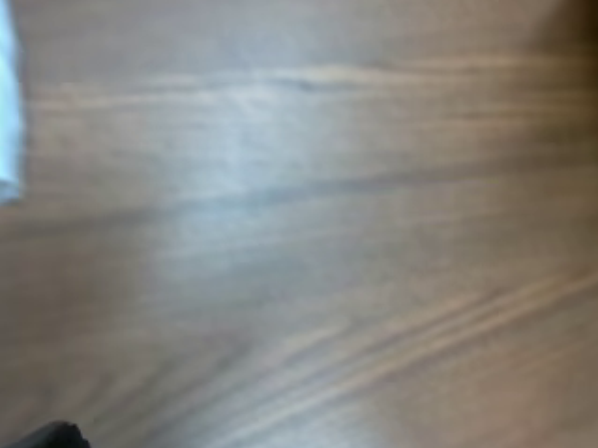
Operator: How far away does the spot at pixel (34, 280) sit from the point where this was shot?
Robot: 14.0 inches
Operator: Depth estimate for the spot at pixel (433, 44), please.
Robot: 16.0 inches
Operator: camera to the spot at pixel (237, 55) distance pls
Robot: 14.9 inches
